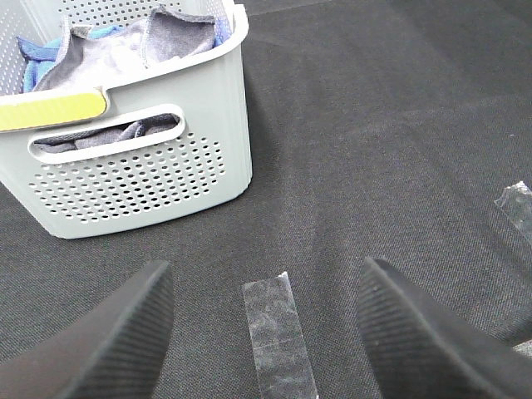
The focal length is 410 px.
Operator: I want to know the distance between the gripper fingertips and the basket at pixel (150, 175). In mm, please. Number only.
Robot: 278
